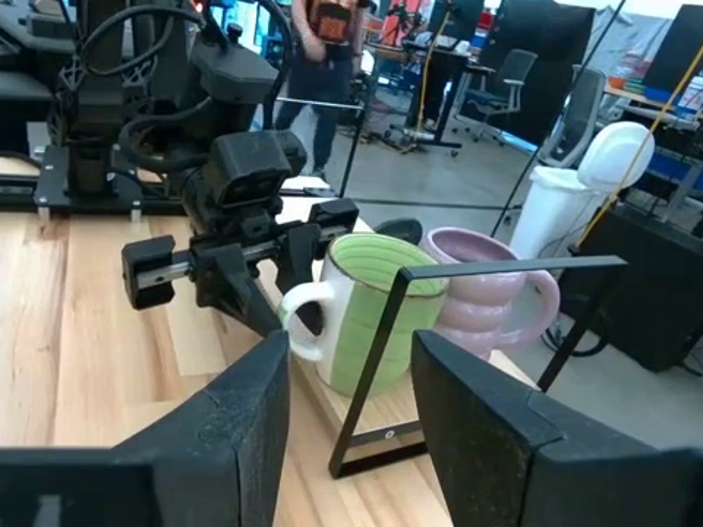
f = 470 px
**Sideways, where's the green mug at [365, 258] compared to the fingertips, in cm? Roughly is fine. Answer in JSON. Count left as positive.**
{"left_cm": -3}

**Tell me which way, left or right, the TCP should go for the lilac mug at [479, 302]. Answer in JSON.**
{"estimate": "right"}

**remaining end effector advance to the green mug at [365, 258], in cm? Roughly is fine. Answer in JSON.**
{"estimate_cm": 24}

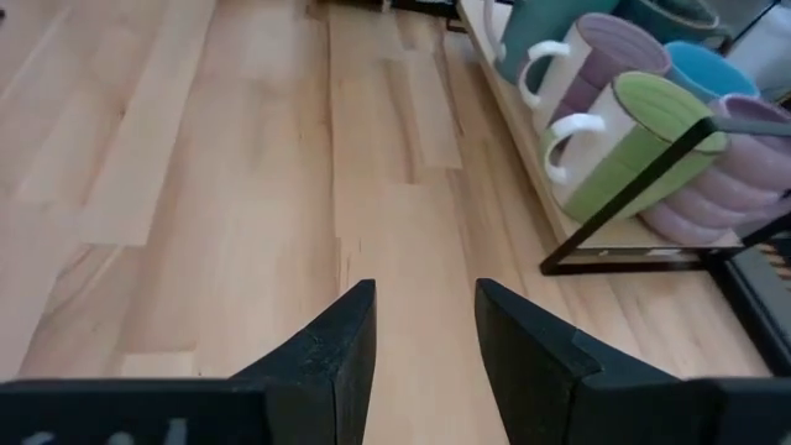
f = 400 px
**Sideways, where's the green mug at [644, 111] compared to the fingertips, in cm? Roughly is fine. Answer in JSON. Use signs: + is left.**
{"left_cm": -17}

**Tell me which way, left or right, the TCP should go for the lilac mug at [732, 197]. Answer in JSON.**
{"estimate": "right"}

**remaining end effector advance to the green mug at [644, 111], in cm? Roughly is fine. Answer in JSON.**
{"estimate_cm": 19}

